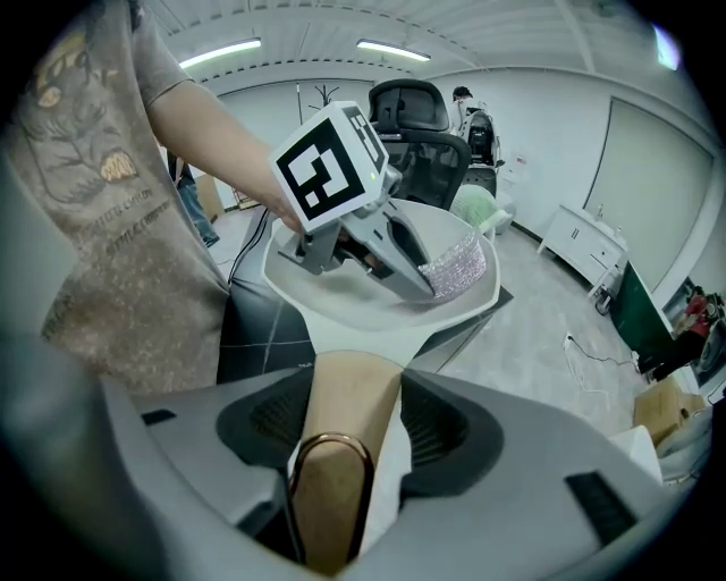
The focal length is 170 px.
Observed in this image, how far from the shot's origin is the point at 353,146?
8.0 cm

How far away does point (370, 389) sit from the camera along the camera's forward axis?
84mm

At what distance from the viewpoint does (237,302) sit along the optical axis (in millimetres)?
260

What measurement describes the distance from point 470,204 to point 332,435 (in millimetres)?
946

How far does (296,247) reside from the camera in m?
0.184

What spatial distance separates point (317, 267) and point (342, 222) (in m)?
0.086

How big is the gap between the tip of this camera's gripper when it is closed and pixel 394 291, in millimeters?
89

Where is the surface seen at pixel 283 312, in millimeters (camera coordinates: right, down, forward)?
(-119, 39, 244)

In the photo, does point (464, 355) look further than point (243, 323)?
Yes

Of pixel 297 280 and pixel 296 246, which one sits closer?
pixel 296 246

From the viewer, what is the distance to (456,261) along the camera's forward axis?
0.161 metres

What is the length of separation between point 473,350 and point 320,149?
124.5 cm

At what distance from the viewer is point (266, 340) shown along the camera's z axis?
20.9cm

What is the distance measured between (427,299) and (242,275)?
13.82 inches

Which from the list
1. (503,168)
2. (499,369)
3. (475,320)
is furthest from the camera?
(503,168)

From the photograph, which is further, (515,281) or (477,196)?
(515,281)

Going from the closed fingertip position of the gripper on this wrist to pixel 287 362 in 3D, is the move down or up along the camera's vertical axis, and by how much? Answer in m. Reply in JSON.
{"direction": "down", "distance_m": 0.039}

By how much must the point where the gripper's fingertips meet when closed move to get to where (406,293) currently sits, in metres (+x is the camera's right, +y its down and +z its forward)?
(0.053, -0.047, 0.063)

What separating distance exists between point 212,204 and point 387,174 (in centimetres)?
422.2

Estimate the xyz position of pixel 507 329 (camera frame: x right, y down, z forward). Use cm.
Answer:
(109.4, 32.0, 103.0)

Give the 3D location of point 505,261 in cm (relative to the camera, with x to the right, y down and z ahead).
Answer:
(164.0, -29.1, 159.9)

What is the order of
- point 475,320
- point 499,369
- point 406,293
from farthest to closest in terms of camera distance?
1. point 499,369
2. point 475,320
3. point 406,293

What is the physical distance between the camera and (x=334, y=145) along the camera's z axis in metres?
0.081

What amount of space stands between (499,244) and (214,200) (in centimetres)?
503.7

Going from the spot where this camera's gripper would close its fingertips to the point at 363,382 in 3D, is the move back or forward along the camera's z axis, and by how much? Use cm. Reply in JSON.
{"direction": "back", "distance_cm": 2.1}

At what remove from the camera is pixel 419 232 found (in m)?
0.306

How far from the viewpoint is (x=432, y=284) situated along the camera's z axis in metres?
0.172
